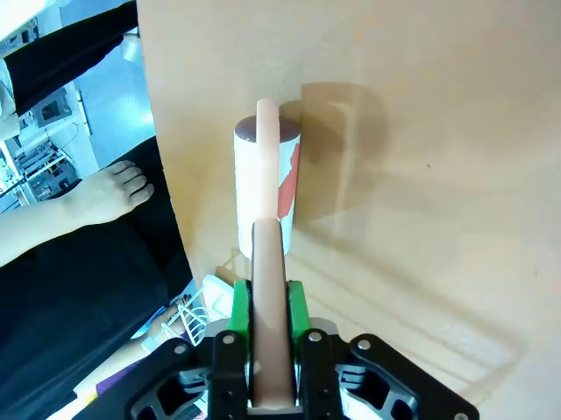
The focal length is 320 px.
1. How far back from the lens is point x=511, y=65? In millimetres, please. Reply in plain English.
Around 110 millimetres.
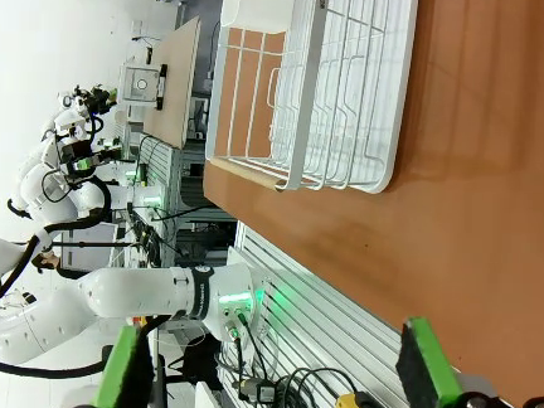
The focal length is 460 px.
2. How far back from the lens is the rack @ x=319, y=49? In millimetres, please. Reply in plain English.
Around 447 millimetres.
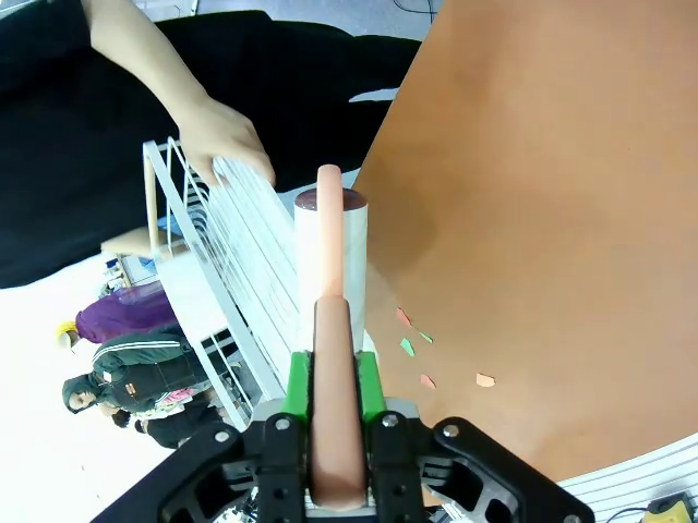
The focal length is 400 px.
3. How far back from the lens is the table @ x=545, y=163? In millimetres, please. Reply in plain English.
Around 384 millimetres.
